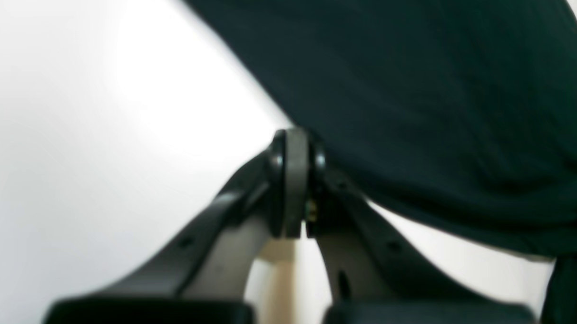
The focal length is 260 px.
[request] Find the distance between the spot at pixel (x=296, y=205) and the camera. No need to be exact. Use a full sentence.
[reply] The depth of the spot at pixel (x=296, y=205) is 10 cm.
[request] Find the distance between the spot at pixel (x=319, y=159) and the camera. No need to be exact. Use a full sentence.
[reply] The depth of the spot at pixel (x=319, y=159) is 10 cm.
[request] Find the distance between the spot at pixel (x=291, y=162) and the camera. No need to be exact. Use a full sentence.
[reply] The depth of the spot at pixel (x=291, y=162) is 10 cm.
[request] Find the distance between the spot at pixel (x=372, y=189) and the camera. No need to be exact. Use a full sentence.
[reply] The depth of the spot at pixel (x=372, y=189) is 17 cm.
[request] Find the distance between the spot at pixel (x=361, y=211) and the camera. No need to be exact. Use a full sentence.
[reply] The depth of the spot at pixel (x=361, y=211) is 8 cm.
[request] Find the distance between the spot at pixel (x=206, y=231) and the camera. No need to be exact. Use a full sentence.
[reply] The depth of the spot at pixel (x=206, y=231) is 6 cm.
